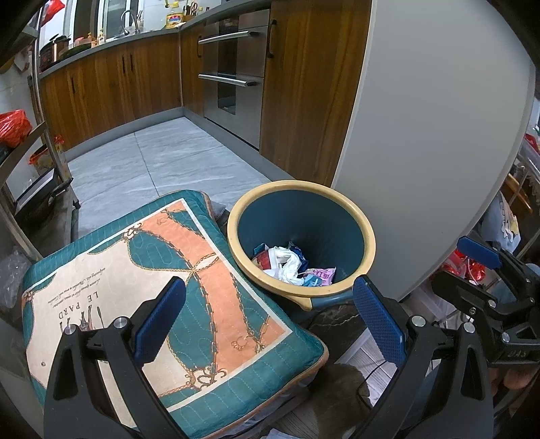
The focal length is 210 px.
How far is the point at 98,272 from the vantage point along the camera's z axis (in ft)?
0.896

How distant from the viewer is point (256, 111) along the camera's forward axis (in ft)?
2.410

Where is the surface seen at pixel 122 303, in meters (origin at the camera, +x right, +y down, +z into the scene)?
(-0.225, 0.127, 0.247)

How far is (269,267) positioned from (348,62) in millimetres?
528

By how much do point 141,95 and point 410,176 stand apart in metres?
1.673

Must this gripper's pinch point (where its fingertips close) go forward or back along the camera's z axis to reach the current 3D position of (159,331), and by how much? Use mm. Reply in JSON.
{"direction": "back", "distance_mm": 58}

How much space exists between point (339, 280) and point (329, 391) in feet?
0.800

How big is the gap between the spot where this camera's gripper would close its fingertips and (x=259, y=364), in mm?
163

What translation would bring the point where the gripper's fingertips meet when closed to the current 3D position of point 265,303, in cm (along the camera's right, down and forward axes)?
(-0.2, 7.8, 14.2)

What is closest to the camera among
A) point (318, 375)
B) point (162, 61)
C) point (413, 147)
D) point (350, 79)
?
point (413, 147)

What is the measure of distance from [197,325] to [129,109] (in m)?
1.605

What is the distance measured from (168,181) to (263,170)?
42.5 cm

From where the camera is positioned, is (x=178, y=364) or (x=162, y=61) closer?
(x=178, y=364)

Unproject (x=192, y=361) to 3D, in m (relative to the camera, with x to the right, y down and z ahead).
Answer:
(-0.094, 0.176, 0.207)

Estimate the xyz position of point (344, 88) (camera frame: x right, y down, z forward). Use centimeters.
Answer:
(19.3, -33.3, 41.8)

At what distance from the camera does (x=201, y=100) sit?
1.091 metres

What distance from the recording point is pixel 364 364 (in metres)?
0.389

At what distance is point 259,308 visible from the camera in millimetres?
267

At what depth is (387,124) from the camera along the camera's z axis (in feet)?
0.950

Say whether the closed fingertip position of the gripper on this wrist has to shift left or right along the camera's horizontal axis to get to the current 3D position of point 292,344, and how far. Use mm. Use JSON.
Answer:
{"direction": "right", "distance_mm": 33}

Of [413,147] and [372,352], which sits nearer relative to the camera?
[413,147]

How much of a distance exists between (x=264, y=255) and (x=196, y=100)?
1207 millimetres

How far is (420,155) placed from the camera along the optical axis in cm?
26.5

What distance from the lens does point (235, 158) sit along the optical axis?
3.277 ft

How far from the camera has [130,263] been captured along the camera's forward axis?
0.298 m

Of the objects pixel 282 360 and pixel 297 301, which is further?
pixel 297 301

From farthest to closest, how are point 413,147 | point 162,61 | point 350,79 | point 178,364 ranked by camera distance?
point 162,61
point 350,79
point 413,147
point 178,364
